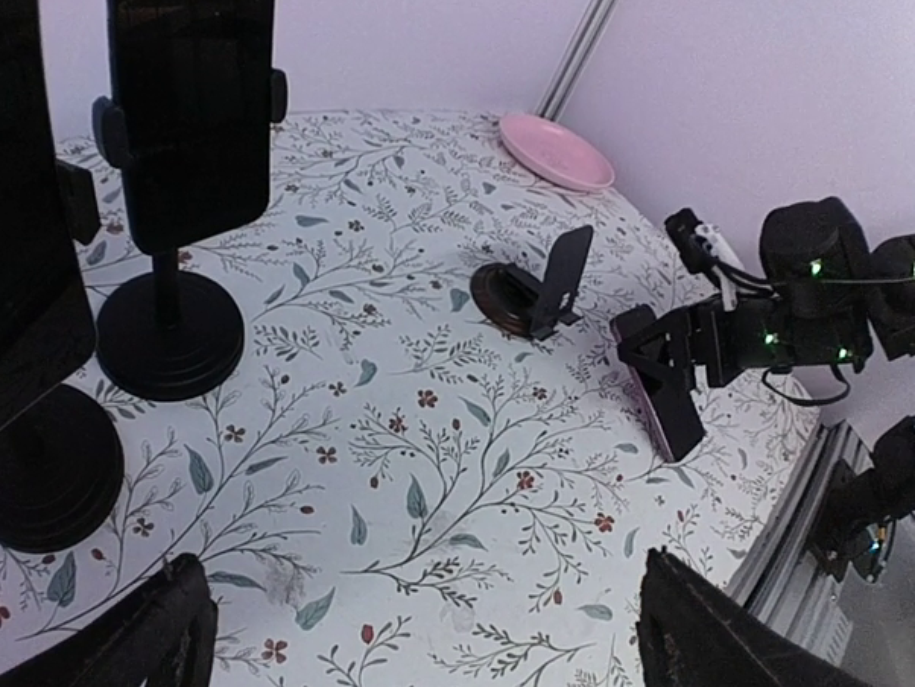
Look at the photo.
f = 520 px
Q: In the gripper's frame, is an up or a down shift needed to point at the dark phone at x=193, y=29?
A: up
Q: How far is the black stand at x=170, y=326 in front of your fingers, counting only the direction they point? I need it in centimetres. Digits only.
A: 23.7
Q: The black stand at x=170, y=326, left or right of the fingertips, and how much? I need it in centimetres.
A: left: 17.7
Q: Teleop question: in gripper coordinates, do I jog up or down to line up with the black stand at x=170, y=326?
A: down
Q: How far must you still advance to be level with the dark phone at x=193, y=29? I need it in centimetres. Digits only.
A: 13.4
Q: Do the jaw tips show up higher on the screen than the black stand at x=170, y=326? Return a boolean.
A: false
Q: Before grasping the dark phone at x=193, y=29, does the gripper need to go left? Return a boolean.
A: true
